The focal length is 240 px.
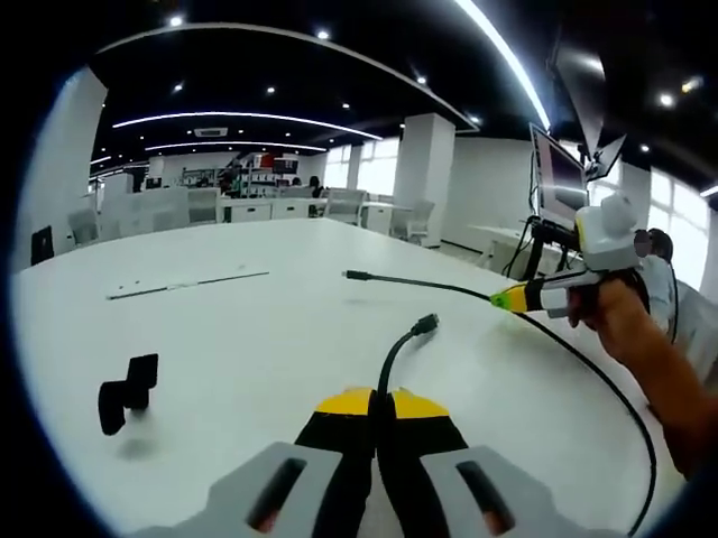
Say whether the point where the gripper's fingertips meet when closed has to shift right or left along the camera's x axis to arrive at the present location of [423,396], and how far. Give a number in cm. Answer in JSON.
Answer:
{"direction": "right", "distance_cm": 3.9}

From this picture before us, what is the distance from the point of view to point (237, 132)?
4.791 m

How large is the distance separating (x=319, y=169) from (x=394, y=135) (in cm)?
223.5

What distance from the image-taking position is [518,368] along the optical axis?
0.621ft

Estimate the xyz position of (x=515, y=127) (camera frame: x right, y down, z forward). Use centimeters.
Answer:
(263.0, -276.1, 318.2)

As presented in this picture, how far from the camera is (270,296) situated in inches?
11.12

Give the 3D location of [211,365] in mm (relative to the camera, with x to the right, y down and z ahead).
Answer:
(-134, 75, 150)

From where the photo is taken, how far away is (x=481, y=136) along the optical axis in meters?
4.086

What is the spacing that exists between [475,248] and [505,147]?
2286mm

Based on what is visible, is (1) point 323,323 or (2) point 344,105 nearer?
(1) point 323,323

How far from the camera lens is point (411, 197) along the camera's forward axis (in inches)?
162.61

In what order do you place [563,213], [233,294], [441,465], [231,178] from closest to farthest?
1. [441,465]
2. [233,294]
3. [563,213]
4. [231,178]

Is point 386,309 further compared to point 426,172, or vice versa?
point 426,172

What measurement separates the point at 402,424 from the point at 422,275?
1.219 feet

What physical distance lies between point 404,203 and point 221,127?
16.428ft

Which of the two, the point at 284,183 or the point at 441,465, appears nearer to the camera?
the point at 441,465

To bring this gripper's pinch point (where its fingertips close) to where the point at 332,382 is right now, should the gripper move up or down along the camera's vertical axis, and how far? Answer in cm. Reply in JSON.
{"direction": "down", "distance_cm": 3.1}

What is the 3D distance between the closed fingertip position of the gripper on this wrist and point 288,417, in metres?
0.068

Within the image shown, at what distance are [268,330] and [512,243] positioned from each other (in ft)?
6.532

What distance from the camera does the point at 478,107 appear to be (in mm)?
2945

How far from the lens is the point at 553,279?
215mm

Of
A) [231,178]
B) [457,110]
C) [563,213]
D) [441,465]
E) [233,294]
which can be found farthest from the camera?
[231,178]

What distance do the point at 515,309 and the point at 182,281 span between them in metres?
0.456

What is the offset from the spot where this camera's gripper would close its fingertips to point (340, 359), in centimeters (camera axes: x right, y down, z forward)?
(-2.6, 2.1, 6.8)

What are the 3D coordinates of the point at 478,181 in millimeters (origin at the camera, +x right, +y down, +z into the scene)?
(2193, -1986, 4367)

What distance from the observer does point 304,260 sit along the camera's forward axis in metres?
0.432

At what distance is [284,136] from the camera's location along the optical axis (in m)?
5.514
